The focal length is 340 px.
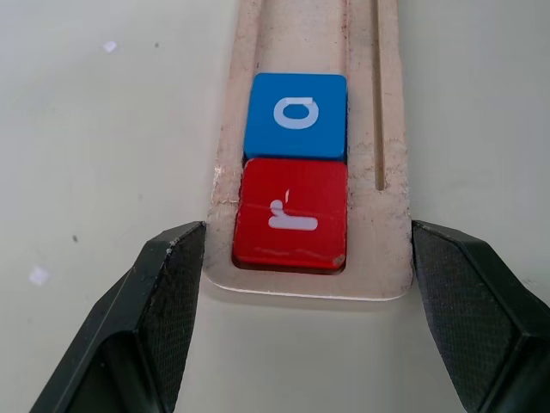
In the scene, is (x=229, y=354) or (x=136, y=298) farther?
(x=229, y=354)

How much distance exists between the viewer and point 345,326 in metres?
0.09

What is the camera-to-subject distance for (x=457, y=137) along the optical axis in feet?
0.34

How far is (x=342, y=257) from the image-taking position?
0.287 feet

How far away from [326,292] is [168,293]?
4.0 cm

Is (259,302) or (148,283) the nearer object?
(148,283)

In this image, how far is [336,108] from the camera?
0.10m

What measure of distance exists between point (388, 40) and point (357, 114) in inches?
1.25

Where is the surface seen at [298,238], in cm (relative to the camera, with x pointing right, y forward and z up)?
(0.6, 9.0, -0.8)

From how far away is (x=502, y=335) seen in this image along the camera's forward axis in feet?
0.20

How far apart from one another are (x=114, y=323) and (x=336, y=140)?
0.236 feet

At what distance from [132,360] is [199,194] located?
59 millimetres

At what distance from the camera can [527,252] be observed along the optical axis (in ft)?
0.29

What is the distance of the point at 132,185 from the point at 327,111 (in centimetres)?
6.7

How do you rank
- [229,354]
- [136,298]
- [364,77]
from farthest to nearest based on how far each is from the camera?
1. [364,77]
2. [229,354]
3. [136,298]

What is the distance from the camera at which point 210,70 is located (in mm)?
127

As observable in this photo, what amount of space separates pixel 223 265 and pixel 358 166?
0.05 metres

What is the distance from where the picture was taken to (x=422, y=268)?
92mm

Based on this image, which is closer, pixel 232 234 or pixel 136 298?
pixel 136 298

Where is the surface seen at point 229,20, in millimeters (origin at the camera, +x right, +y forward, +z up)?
(-18, 136, 76)

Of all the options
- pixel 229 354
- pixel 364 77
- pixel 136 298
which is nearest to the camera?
pixel 136 298

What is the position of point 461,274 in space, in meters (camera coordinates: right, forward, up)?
(0.041, 0.074, -0.015)

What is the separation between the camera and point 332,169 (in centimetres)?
9.6
